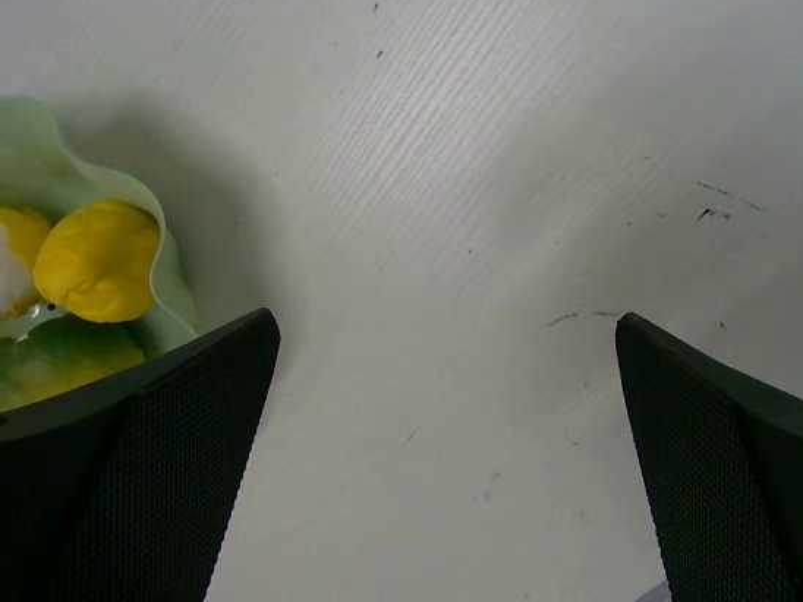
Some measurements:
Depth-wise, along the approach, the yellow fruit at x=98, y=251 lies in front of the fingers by 4.1 in.
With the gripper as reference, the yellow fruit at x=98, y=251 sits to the left.
